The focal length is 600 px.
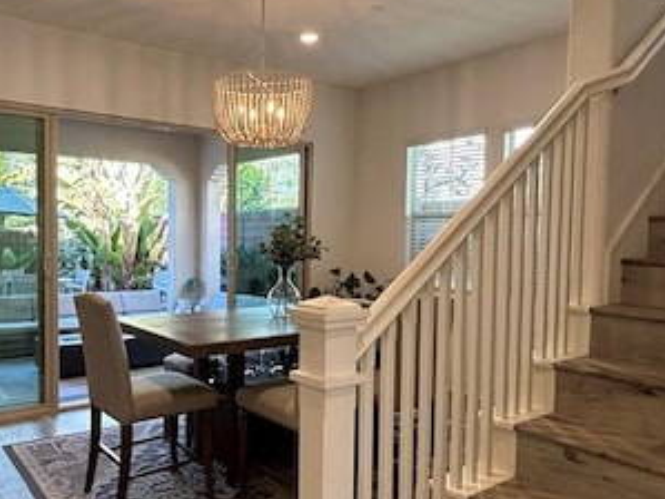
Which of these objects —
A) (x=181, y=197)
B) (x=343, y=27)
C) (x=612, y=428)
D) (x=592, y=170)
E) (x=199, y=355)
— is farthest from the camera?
(x=181, y=197)

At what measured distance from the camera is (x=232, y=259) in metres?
5.62

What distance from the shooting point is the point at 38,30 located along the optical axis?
4.06 metres

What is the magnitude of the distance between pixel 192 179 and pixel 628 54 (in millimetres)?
6288

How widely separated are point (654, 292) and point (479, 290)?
0.81 meters

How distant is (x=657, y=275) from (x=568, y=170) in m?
0.50

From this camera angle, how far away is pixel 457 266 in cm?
176

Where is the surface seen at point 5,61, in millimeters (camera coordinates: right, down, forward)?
(-2232, -1271, 3928)

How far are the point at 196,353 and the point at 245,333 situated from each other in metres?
0.36

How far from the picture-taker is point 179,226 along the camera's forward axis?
786 centimetres

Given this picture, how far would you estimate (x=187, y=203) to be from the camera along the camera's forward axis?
25.7 ft

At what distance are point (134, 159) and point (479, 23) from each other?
4629 mm

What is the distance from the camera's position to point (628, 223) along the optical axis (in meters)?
2.37

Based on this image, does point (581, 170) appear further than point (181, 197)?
No

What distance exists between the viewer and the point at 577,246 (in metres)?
2.20

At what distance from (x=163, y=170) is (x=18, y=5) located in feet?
12.9

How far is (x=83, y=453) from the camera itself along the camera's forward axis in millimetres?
3372

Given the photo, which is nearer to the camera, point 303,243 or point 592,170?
point 592,170

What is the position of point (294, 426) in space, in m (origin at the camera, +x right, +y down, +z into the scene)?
(-0.19, 0.84, 2.79)

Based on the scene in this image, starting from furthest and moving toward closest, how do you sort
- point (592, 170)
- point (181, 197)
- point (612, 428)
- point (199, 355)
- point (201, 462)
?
point (181, 197), point (201, 462), point (199, 355), point (592, 170), point (612, 428)

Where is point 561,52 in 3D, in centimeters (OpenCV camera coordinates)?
(165, -143, 460)

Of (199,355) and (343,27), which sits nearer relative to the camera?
(199,355)

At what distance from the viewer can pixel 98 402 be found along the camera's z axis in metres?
2.80
